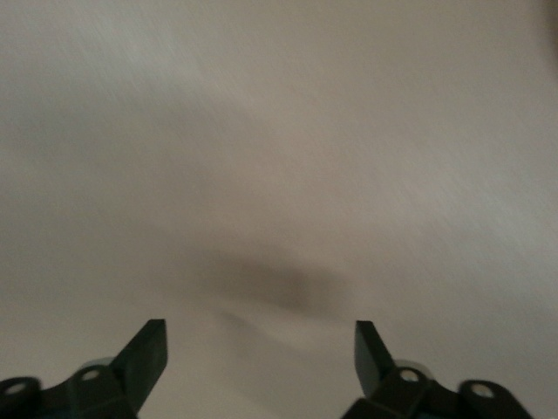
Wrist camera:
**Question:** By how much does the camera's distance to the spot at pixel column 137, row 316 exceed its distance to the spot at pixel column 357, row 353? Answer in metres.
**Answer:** Roughly 0.042m farther from the camera.

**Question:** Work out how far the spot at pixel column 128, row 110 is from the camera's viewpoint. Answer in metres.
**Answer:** 0.171m.

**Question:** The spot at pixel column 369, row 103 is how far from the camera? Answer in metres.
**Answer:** Roughly 0.165m.

